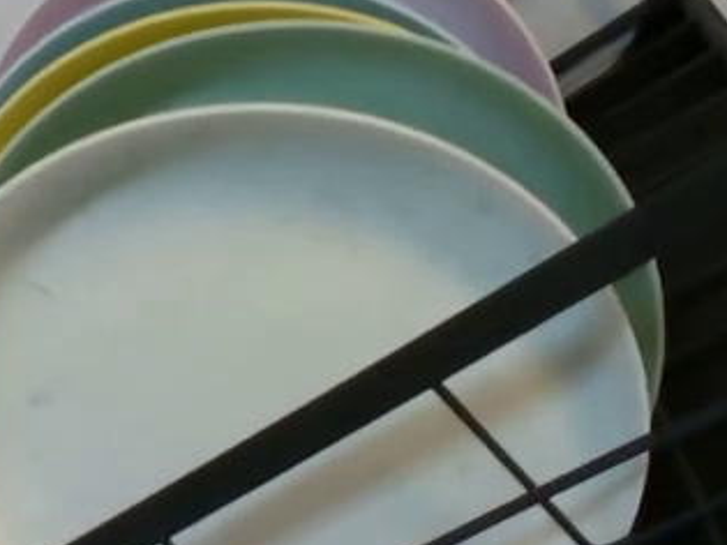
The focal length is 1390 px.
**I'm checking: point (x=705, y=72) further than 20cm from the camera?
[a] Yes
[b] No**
[a]

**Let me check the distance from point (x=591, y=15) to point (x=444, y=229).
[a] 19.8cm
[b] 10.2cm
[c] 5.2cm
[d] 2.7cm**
[a]

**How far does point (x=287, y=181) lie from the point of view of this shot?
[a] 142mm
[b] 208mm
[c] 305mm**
[c]

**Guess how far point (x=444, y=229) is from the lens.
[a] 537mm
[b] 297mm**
[b]

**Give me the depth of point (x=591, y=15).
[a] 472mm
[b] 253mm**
[a]

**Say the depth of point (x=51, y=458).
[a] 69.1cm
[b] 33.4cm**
[b]

